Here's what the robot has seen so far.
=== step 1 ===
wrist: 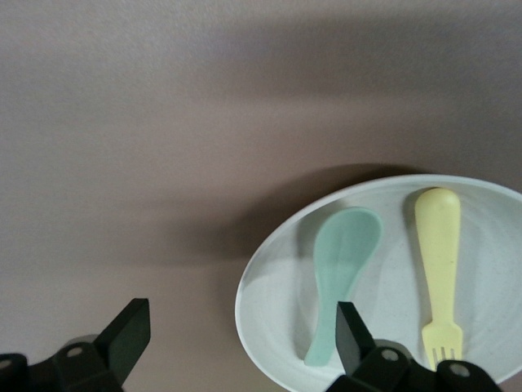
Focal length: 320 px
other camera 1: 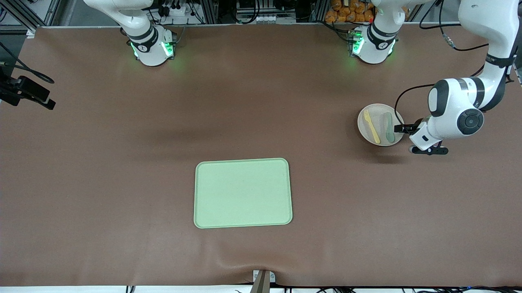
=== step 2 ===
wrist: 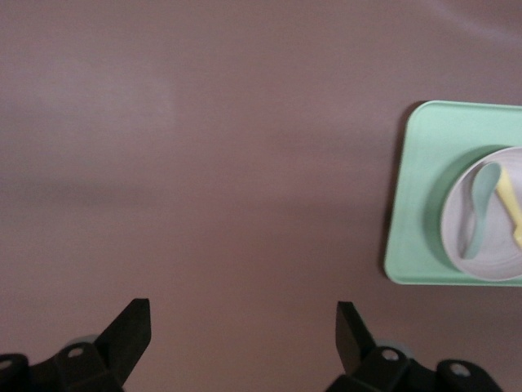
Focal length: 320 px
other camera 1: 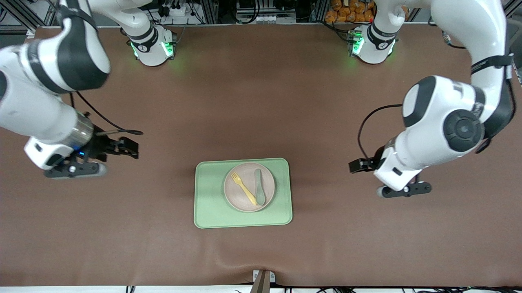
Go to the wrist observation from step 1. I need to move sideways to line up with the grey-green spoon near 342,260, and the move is 5.8 cm right.
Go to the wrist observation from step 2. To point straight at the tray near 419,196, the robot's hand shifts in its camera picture up.
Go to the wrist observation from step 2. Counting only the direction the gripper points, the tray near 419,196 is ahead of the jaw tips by 29.0 cm.
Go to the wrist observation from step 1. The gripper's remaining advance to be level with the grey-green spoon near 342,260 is 2.8 cm.
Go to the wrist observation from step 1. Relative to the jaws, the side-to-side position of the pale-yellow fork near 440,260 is 11.7 cm right.
